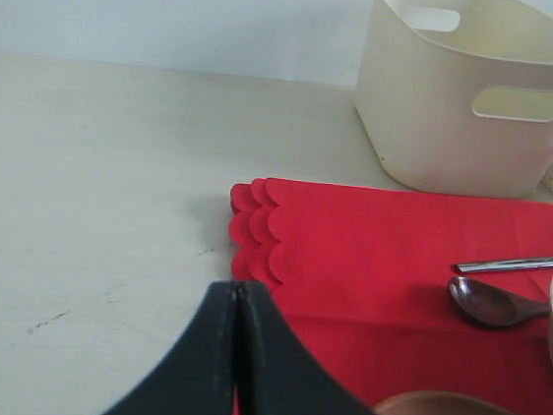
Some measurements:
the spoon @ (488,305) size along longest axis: 6.1cm.
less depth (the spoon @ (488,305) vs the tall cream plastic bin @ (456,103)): The spoon.
